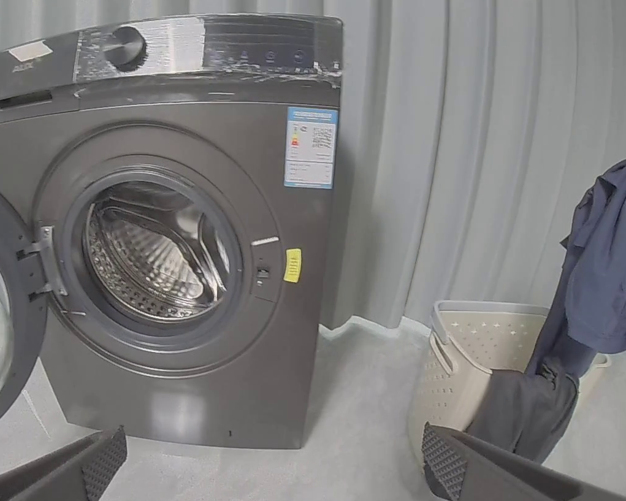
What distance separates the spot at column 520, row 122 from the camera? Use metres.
0.99 metres

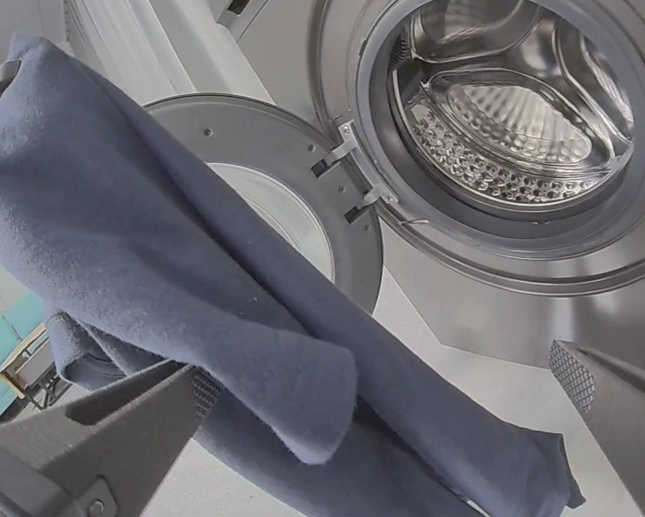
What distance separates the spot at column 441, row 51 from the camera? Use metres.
0.52 metres

